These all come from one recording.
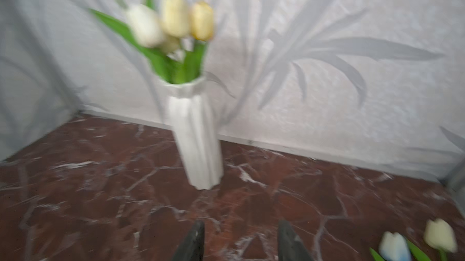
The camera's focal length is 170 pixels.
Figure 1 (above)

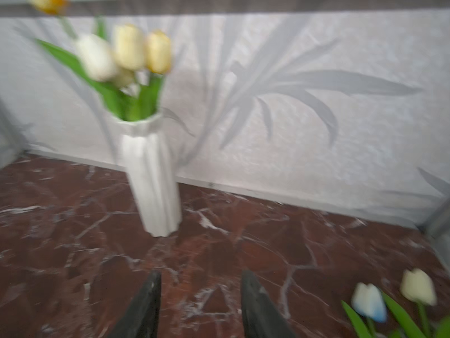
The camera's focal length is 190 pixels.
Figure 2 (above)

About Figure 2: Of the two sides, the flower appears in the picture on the right.
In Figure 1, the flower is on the right.
